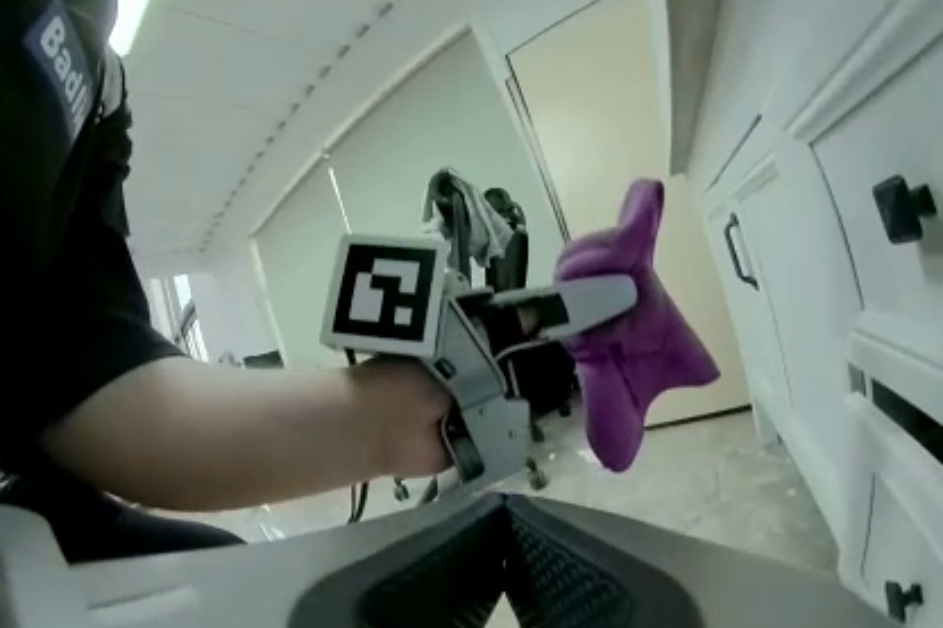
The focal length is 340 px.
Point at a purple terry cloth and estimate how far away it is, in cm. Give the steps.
Pixel: (644, 354)
Opposite edges: (564, 345), (680, 310)
Span in pixels = √((680 - 564)² + (345 - 310)²) = 121 px
Actual span ≈ 8.9 cm
Depth = focal length × actual span / span in pixels = 340 × 8.9 / 121 = 25.0 cm
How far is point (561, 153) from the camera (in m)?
1.34
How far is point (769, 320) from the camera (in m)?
0.48
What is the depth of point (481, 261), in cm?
128.8
